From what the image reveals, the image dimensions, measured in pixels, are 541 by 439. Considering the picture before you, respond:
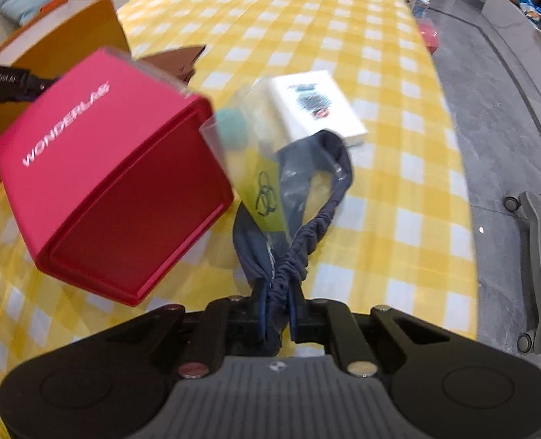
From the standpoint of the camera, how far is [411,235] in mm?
217

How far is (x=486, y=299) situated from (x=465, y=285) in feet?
1.841

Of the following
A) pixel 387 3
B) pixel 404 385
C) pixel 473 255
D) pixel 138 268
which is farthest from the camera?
pixel 387 3

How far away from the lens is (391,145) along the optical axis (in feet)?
0.841

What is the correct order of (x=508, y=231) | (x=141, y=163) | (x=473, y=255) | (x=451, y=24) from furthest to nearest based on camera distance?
(x=451, y=24), (x=508, y=231), (x=473, y=255), (x=141, y=163)

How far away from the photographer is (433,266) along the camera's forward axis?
0.672 feet

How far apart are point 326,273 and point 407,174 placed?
123mm

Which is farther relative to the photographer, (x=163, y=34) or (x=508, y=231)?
(x=508, y=231)

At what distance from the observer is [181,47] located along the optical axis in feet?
1.106

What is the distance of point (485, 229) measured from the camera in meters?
0.649

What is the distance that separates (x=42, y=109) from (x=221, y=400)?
0.196 m

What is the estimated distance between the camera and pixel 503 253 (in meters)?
0.615

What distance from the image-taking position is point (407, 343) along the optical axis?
2.51 inches

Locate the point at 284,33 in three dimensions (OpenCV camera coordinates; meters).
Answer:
(0.019, -0.264, 0.348)

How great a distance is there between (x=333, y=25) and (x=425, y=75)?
162mm

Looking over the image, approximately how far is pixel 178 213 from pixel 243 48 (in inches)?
10.73

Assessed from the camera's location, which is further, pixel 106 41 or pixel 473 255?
pixel 106 41

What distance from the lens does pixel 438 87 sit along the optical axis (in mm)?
303

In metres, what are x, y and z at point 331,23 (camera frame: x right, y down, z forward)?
(0.093, -0.304, 0.365)

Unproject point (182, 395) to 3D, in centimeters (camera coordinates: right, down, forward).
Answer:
(-1.7, 3.4, 4.7)

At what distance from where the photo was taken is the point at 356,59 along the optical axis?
32.0cm

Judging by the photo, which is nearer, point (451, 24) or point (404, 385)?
point (404, 385)

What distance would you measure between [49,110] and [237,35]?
30.4 cm
